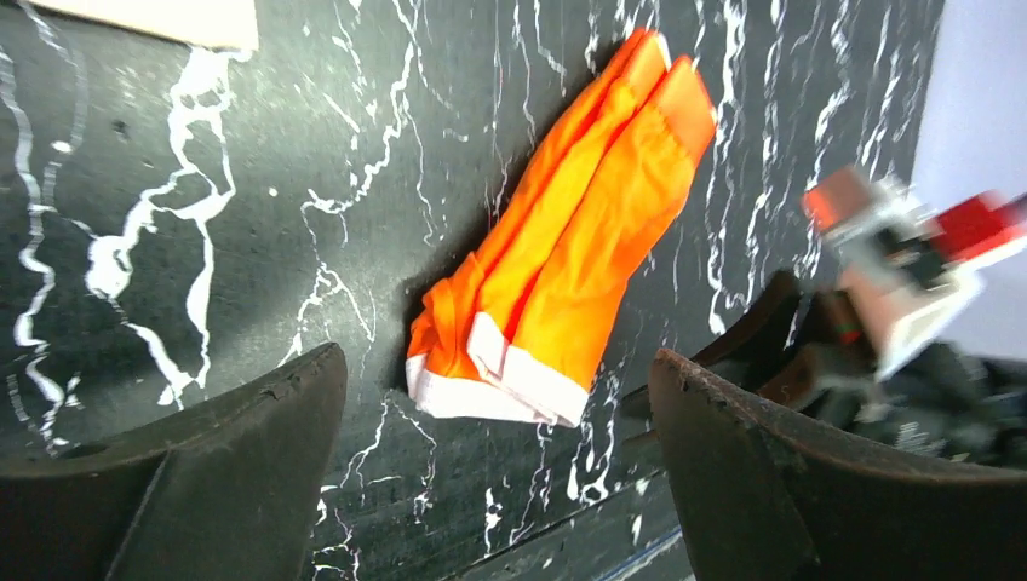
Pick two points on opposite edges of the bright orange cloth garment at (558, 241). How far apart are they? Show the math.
Physical size ≈ 21.4 cm
Endpoints: (474, 415), (658, 34)
Size in pixels = √((658 − 474)² + (415 − 34)²) = 423 px
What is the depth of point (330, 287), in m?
0.215
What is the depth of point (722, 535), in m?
0.100
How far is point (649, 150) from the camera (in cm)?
26.9
